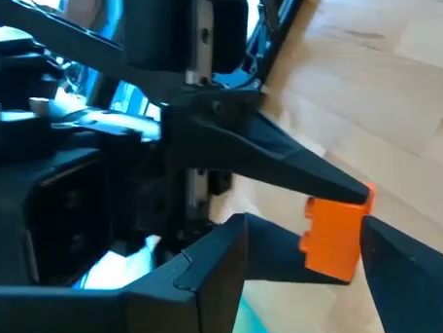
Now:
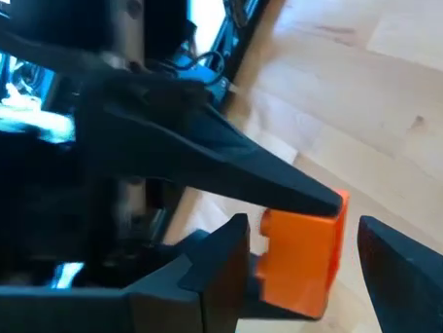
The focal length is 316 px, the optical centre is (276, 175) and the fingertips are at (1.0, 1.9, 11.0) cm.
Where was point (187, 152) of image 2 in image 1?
[250, 152]
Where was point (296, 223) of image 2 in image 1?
[333, 208]
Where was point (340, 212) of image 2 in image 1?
[368, 201]
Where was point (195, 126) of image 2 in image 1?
[253, 130]
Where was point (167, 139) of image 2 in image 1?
[237, 142]
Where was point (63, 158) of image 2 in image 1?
[153, 154]
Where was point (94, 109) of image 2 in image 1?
[184, 120]
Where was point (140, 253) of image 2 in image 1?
[202, 230]
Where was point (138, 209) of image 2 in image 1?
[201, 194]
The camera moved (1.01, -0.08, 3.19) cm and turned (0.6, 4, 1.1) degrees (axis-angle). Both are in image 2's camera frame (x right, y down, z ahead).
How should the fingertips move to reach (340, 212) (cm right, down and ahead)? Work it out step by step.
In image 1: (368, 201)
Lens distortion: small
Without the rotation = (368, 201) rotated by (-0.6, -4, -1.1) degrees = (345, 202)
Parallax in y = 202 - 212 = -10 px
Pixels from centre = 202 - 175 = 27 px
Depth = (focal length * move down - pixels from centre * move ahead) / parallax = (316 * (-0.08) - 27 * 3.19) / (-10) = (-25.28 - 86.13) / (-10) = -111.41 / (-10) = 11.1 cm
Right of the camera = (x - centre x) * depth / focal length = (340 - 276) * 11.1 / 316 = 2.2 cm
Down from the camera = (y - centre y) * depth / focal length = (212 - 175) * 11.1 / 316 = 1.3 cm
From the fingertips = (right, down, depth) - fingertips = (2.2, 1.3, 11.1) - (1.0, 1.9, 11.0) = (1.2, -0.6, 0.1) cm
Would closing now pinch that exact spot? yes
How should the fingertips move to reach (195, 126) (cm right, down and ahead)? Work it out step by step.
In image 1: (253, 130)
Lens distortion: small
Without the rotation = (253, 130) rotated by (-0.6, -4, -1.1) degrees = (230, 134)
Parallax in x = 230 - 195 = 35 px
Pixels from centre = 230 - 276 = -46 px
Depth = (focal length * move right - pixels from centre * move ahead) / parallax = (316 * 1.01 - (-46) * 3.19) / 35 = (319.16 - (-146.74)) / 35 = 465.9 / 35 = 13.3 cm
Right of the camera = (x - centre x) * depth / focal length = (195 - 276) * 13.3 / 316 = -3.4 cm
Down from the camera = (y - centre y) * depth / focal length = (126 - 175) * 13.3 / 316 = -2.1 cm
From the fingertips = (right, down, depth) - fingertips = (-3.4, -2.1, 13.3) - (1.0, 1.9, 11.0) = (-4.4, -4.0, 2.3) cm
Would closing now pinch that exact spot? no
